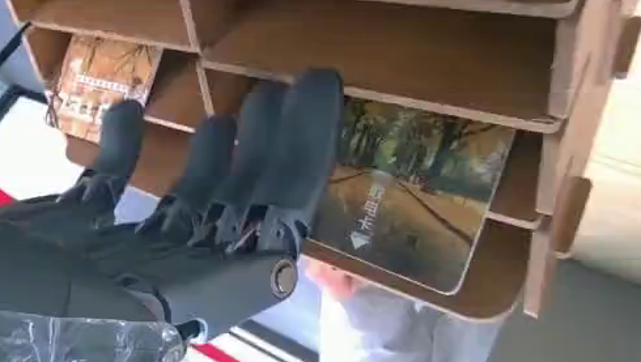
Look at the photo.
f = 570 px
what is distance between pixel (x=321, y=157) and the card at (x=416, y=200)
I need it in inches.
Answer: 1 inch.
distance camera pixel (x=423, y=226)
I need it in inches.
Answer: 6 inches.
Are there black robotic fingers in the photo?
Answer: Yes, black robotic fingers reach in front of the shelf.
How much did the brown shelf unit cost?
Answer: Can't tell from the photo.
In the actual world, pixel (x=84, y=152) is how far from pixel (x=423, y=256), in inches?
Answer: 6 inches.
Camera-to-card at (x=416, y=200) range, in inches?
Answer: 6 inches.
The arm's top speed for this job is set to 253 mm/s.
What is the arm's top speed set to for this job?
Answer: 253 mm/s.
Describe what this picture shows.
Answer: A black robotic hand is in front of a brown shelf unit holding two flat items printed with autumn scenes, with part of a person visible behind it.
